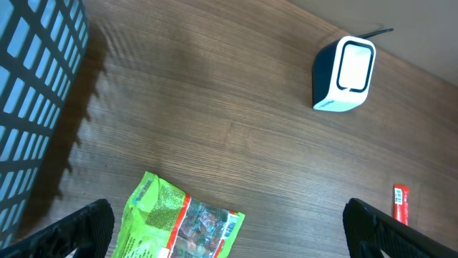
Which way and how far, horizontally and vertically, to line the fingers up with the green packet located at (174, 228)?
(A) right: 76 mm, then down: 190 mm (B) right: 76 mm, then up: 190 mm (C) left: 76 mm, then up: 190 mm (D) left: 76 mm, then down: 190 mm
D
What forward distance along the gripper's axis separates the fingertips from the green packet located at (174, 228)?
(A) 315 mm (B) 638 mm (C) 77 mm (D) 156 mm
D
